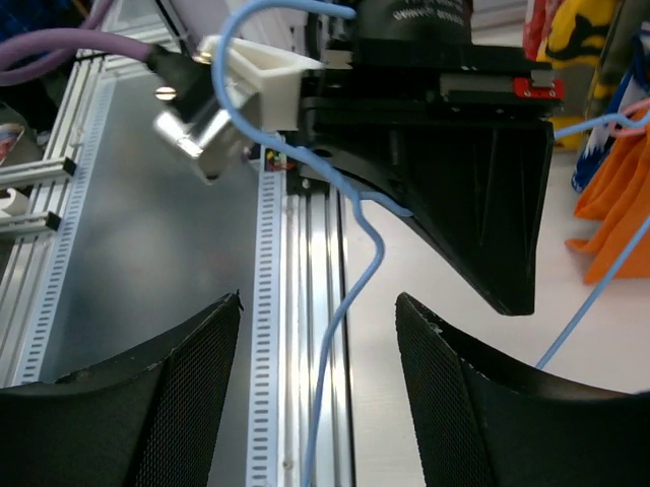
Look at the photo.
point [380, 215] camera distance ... 59 cm
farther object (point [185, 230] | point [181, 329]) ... point [185, 230]
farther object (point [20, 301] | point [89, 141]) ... point [89, 141]
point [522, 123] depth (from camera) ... 15 cm
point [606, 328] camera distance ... 47 cm
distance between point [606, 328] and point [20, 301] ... 88 cm
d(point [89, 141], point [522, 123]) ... 86 cm
